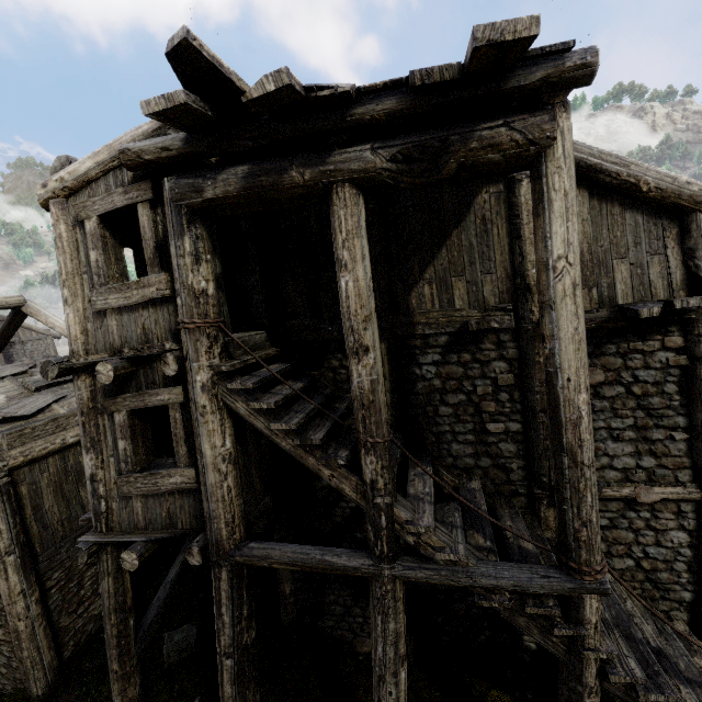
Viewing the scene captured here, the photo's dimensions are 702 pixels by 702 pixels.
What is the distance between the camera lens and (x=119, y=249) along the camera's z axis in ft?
17.5

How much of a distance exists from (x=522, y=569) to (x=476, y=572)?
1.75 feet

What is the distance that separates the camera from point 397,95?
361cm

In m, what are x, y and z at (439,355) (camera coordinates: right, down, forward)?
(1.57, 0.09, 6.23)

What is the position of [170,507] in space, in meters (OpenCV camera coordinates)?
(-2.77, 2.40, 5.39)

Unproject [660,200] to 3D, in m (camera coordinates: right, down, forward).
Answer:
(4.56, -2.22, 5.17)

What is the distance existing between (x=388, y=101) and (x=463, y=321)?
3.52m

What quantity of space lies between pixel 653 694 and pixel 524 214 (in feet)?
20.5

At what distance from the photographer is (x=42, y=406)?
8617 mm

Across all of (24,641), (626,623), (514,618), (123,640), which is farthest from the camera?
(24,641)

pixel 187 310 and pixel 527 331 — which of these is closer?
pixel 187 310

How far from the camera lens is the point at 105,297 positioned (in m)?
5.12

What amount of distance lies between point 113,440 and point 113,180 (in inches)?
151

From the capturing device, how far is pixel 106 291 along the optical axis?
16.7 ft

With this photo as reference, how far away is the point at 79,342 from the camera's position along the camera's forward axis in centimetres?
533

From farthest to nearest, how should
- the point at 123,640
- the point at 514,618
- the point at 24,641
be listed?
the point at 24,641 → the point at 123,640 → the point at 514,618

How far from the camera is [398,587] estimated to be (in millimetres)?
4531

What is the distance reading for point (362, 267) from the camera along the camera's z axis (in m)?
4.15

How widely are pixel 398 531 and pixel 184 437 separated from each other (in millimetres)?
3286

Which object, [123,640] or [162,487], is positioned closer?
[162,487]

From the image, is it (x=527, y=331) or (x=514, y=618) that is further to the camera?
(x=527, y=331)

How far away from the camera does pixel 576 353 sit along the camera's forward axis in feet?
12.3

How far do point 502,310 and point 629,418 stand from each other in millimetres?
2656
